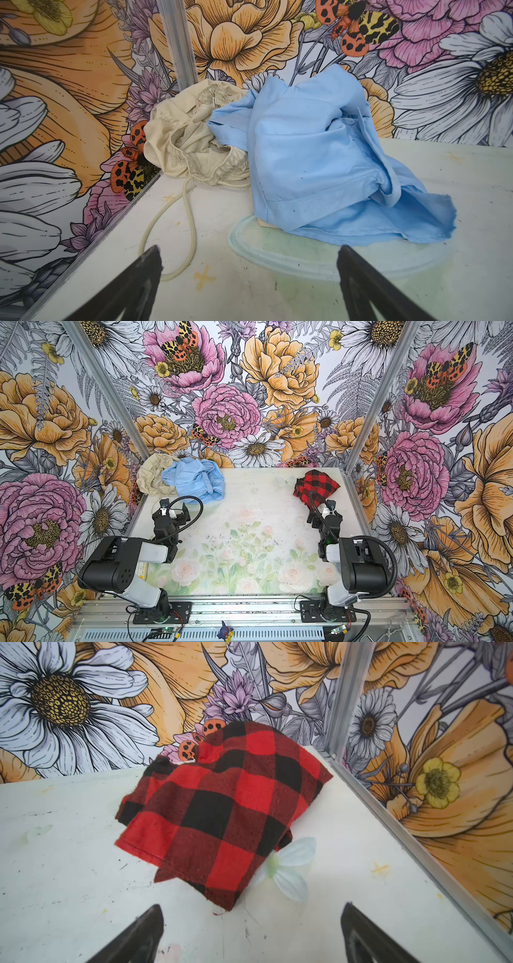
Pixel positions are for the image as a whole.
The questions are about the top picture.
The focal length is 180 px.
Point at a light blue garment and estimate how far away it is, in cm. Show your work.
Location: (319, 166)
Edge pixels: (268, 224), (378, 137)
Size in the image = sqrt((378 - 268)**2 + (224 - 137)**2) = 140 px
Real size ~ 17.5 cm
Depth = focal length * real size / size in the image = 180 * 17.5 / 140 = 22.5 cm
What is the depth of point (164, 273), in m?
0.20
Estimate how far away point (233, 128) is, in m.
0.28
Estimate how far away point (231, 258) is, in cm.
21.4
